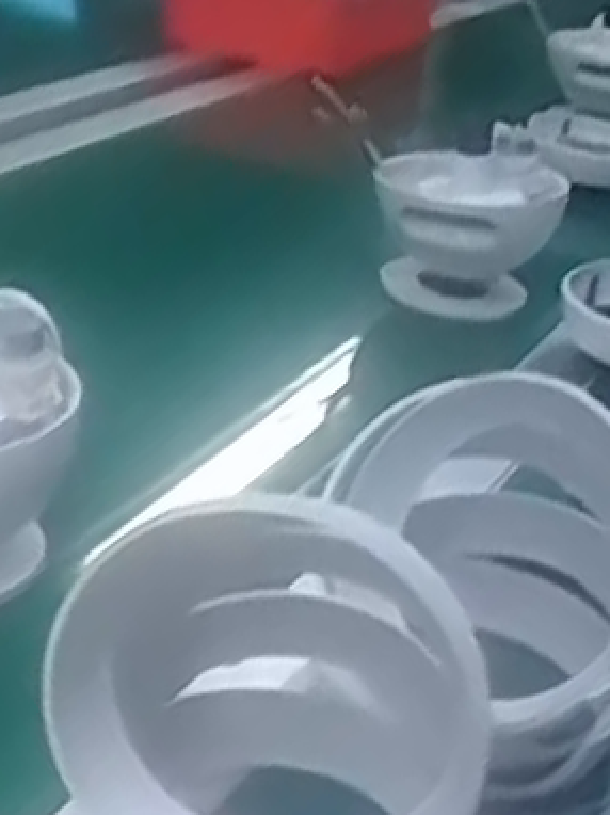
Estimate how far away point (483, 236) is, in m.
0.882
